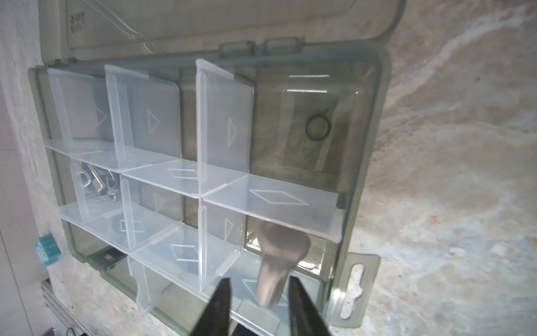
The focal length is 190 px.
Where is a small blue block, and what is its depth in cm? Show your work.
Location: (46, 249)
Endpoints: (41, 236), (54, 263)
Span in the image = sqrt((54 - 41)**2 + (263 - 236)**2) = 30 px
True span ~ 6.1 cm
Distance from the camera = focal length * true span / span in the image = 190 * 6.1 / 30 = 38.6 cm
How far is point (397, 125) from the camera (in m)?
0.105
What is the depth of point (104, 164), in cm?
14.6
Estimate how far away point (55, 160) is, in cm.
21.0
